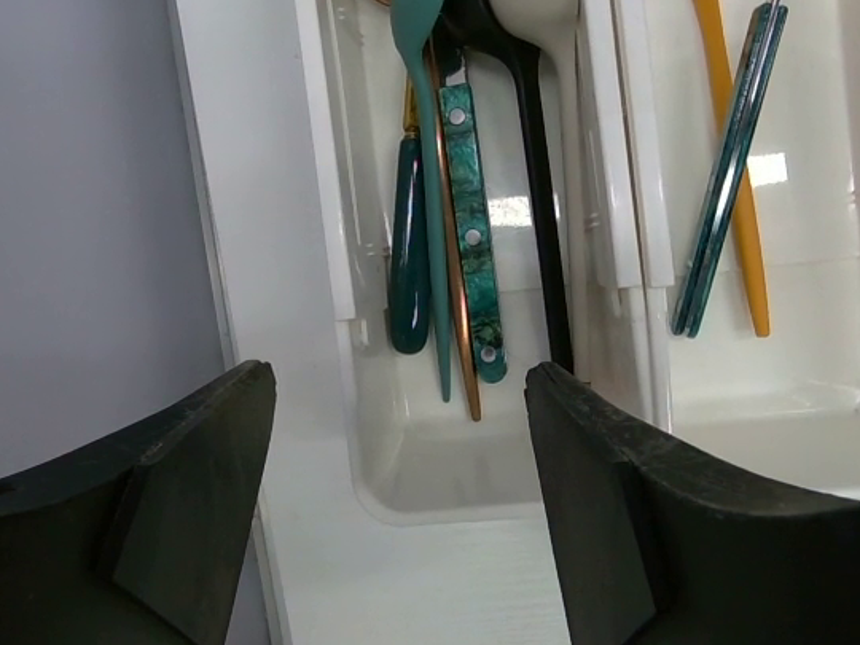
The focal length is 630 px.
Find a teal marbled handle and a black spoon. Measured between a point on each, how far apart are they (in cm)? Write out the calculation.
Teal marbled handle: at (454, 97), depth: about 23.6 cm
Black spoon: at (469, 18), depth: about 21.1 cm
Gap across the image: about 1.9 cm
Depth gap = 23.6 - 21.1 = 2.5 cm
Straight-line distance = sqrt(gap across the image^2 + depth gap^2) = sqrt(1.9^2 + 2.5^2) = 3.1 cm
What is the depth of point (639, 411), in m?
0.194
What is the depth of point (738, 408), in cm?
23.9
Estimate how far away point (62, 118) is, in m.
0.228
